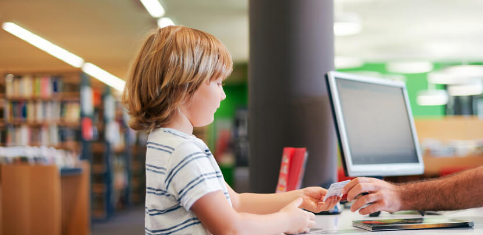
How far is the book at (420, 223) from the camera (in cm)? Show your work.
Opposite edges: (353, 226), (473, 221)
Real span ≈ 33.0 cm
Span in pixels = √((473 - 353)² + (226 - 221)²) = 120 px
Focal length ≈ 400 px
Depth = focal length × real span / span in pixels = 400 × 33.0 / 120 = 110.0 cm
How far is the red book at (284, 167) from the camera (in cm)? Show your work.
Opposite edges: (289, 147), (281, 192)
Real span ≈ 16.1 cm
Span in pixels = √((289 - 281)² + (192 - 147)²) = 46 px
Depth = focal length × real span / span in pixels = 400 × 16.1 / 46 = 140.0 cm
